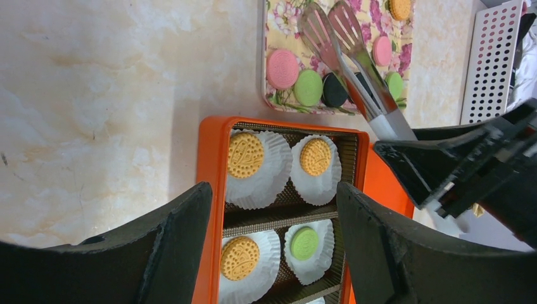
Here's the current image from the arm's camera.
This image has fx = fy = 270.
Question: Looking through the wrist camera, on which side of the gripper would you not find the paper cup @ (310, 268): right or left?
Answer: left

Question: If this photo were printed on thin paper, held up to a light and viewed from the back, on which side would the floral tray @ (379, 25) be: right or left?
Answer: left

